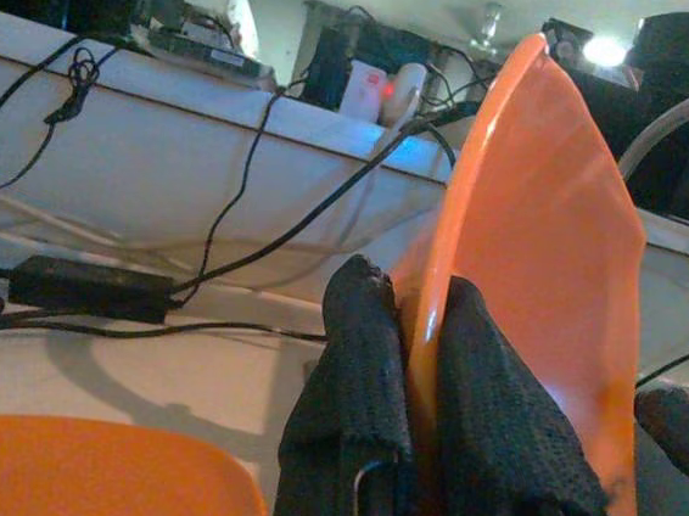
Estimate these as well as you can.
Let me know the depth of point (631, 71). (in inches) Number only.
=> 23.5
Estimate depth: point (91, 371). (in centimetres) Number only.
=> 35.5
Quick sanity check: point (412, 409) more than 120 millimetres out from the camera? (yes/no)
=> no
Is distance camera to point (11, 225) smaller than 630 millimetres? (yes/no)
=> yes
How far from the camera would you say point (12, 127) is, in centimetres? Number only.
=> 42.8
